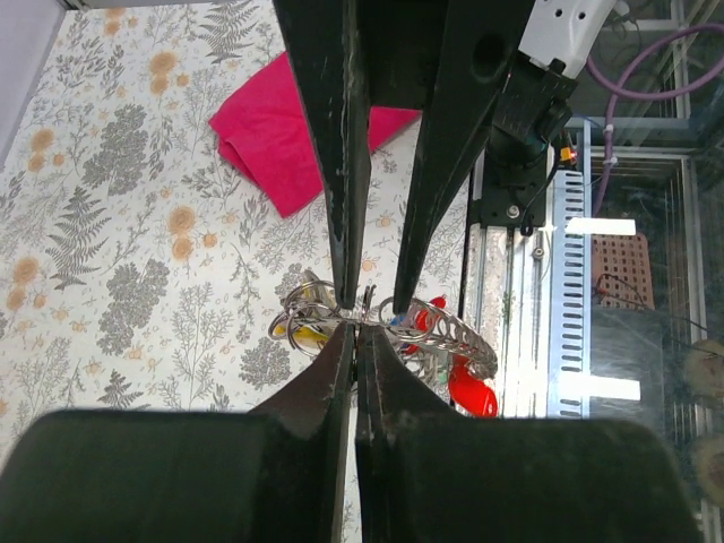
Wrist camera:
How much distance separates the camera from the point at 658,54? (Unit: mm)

About 556 mm.

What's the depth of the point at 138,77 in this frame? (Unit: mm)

It's 672 mm away.

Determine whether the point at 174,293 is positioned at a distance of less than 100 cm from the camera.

yes

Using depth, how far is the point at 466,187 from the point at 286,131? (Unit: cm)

Somewhere around 23.8 cm.

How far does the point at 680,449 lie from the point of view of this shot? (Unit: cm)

Roughly 40.4 cm.

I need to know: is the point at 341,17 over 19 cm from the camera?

no

